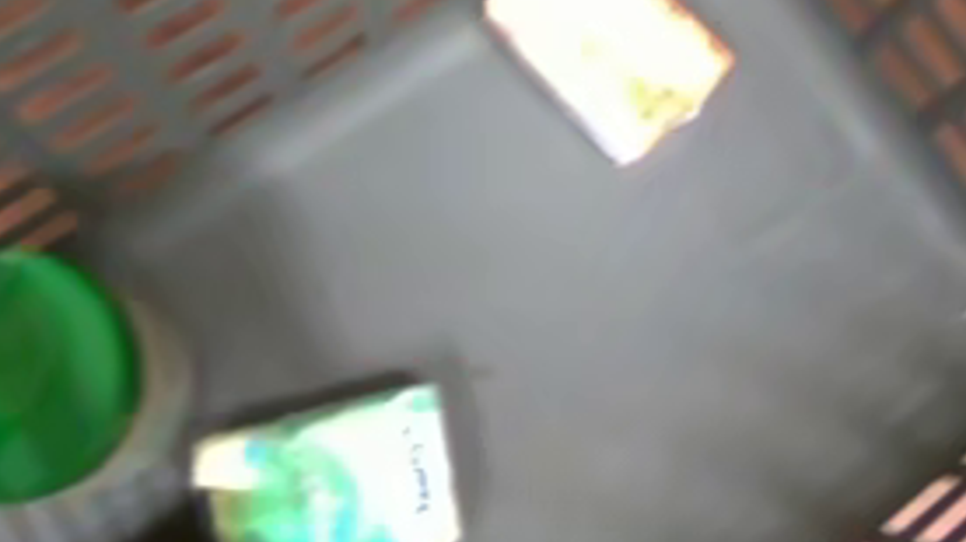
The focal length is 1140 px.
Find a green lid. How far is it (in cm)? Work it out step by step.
Pixel: (1, 354)
Edge pixels: (0, 253), (0, 501)
Span in the image = 501 - 253 = 248 px
Real span ~ 6.4 cm
Depth = focal length * real span / span in the image = 1140 * 6.4 / 248 = 29.4 cm
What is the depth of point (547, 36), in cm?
41.4
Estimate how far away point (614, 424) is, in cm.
39.1
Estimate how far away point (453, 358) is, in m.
0.39
